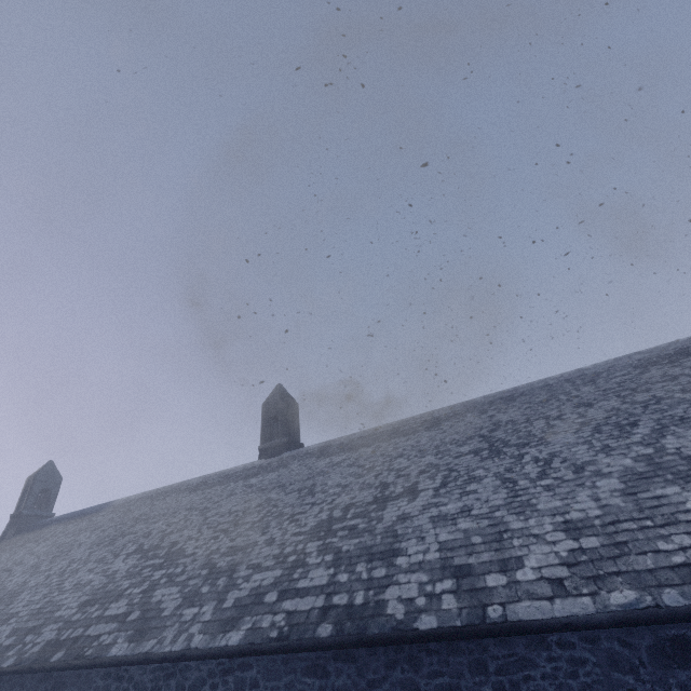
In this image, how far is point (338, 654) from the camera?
21.0 feet

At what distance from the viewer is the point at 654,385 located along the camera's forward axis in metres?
9.94

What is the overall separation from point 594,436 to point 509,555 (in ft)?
14.0

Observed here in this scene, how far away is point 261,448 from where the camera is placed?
56.8 ft

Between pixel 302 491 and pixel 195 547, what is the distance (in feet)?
12.8

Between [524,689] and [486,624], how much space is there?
869 mm

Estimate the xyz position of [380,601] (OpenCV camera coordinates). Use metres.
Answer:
(0.69, 5.01, 6.75)

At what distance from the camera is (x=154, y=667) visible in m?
7.80

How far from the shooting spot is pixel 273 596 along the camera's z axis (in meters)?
8.00

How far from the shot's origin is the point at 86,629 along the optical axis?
9578mm

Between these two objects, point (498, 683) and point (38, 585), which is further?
point (38, 585)

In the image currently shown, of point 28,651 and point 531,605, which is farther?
point 28,651

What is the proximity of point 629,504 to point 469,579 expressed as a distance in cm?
340

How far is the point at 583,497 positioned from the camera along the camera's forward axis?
7191 mm

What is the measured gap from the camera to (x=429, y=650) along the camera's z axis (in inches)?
231

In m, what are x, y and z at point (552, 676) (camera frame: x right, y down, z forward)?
(3.06, 4.91, 5.12)

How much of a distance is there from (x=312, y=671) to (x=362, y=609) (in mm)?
1352

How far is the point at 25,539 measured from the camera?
1969 cm

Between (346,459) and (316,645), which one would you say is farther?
(346,459)

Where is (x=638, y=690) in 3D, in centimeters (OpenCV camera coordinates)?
(400, 471, 471)

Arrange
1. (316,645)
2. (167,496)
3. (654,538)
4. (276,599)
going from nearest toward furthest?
(654,538), (316,645), (276,599), (167,496)

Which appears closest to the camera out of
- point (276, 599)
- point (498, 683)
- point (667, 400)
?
point (498, 683)

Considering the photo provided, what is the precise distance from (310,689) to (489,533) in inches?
175
